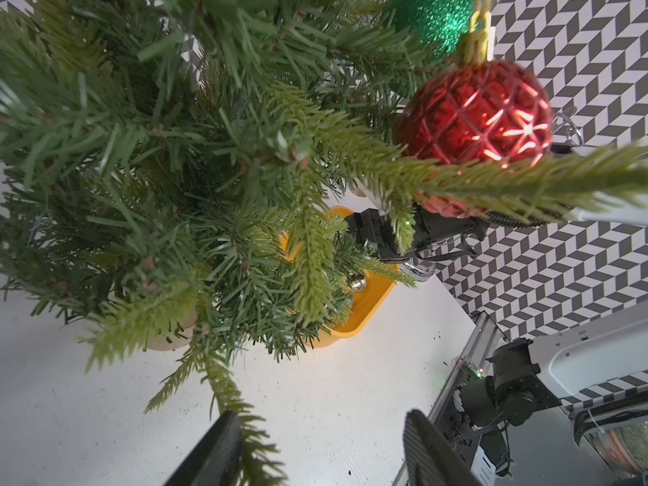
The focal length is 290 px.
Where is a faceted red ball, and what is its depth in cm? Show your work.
Position in the image: (480, 113)
Edge pixels: (471, 160), (479, 64)
Span in pixels = sqrt((479 - 471)^2 + (160 - 64)^2) = 96 px
True span ≈ 3.2 cm
Depth = focal length * true span / span in pixels = 290 * 3.2 / 96 = 9.7 cm
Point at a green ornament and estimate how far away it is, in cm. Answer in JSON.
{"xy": [432, 7], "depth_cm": 14.2}
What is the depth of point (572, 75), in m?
0.52
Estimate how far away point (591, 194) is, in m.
0.07
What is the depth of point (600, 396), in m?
0.62
